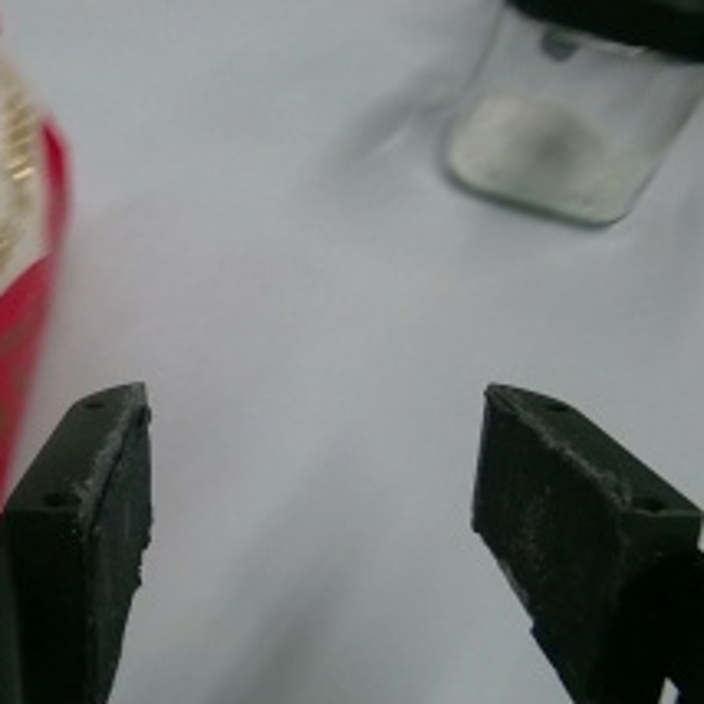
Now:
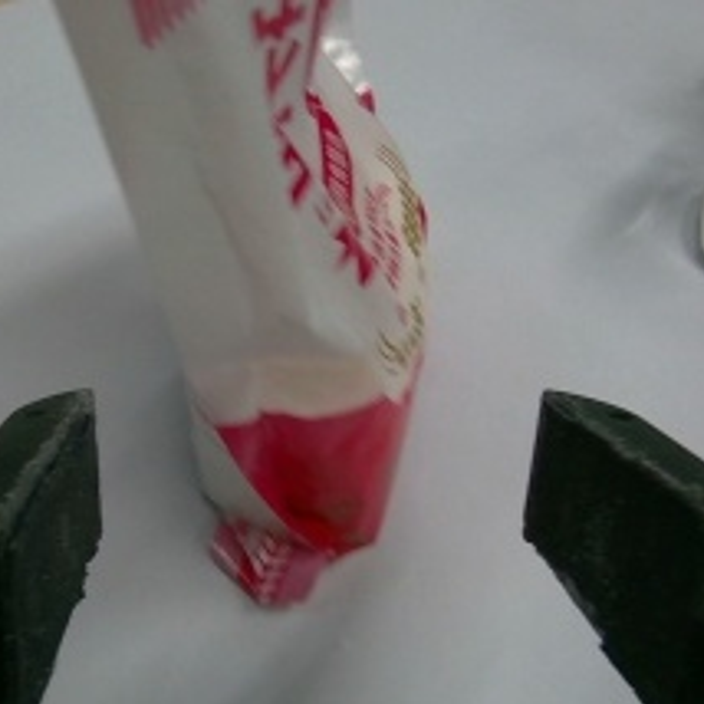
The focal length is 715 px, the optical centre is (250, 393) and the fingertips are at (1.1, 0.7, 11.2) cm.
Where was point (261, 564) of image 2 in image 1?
out of view
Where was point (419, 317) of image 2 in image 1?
[3, 250]
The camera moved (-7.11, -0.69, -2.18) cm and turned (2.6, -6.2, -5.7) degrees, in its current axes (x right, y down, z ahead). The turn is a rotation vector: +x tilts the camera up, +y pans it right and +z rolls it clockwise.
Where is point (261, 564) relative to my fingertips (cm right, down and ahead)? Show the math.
Same point in image 1: out of view, so can't triangulate
Estimated depth ≈ 17.0 cm
Right of the camera = (x - centre x) * depth / focal length = (261 - 250) * 17.0 / 715 = 0.3 cm
Down from the camera = (y - centre y) * depth / focal length = (564 - 393) * 17.0 / 715 = 4.1 cm
From the fingertips = (right, down, depth) - fingertips = (0.3, 4.1, 17.0) - (1.1, 0.7, 11.2) = (-0.8, 3.4, 5.8) cm
Would the fingertips close on that exact spot? no
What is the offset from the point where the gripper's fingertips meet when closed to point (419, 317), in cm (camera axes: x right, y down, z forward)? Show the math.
Same point in image 1: (3, 250)
Lens distortion: small
Corrected for the turn = (3, 250) rotated by (-2.6, 6.2, 5.7) degrees = (101, 268)
Disparity in x = 101 - 419 = -318 px
Pixels from centre = 101 - 250 = -149 px
Depth = (focal length * move right - pixels from centre * move ahead) / disparity = (715 * (-7.11) - (-149) * (-2.18)) / (-318) = (-5083.65 - 324.82) / (-318) = -5408.47 / (-318) = 17.0 cm
Right of the camera = (x - centre x) * depth / focal length = (419 - 250) * 17.0 / 715 = 4.0 cm
Down from the camera = (y - centre y) * depth / focal length = (317 - 393) * 17.0 / 715 = -1.8 cm
From the fingertips = (right, down, depth) - fingertips = (4.0, -1.8, 17.0) - (1.1, 0.7, 11.2) = (2.9, -2.5, 5.8) cm
Would the fingertips close on that exact spot? no
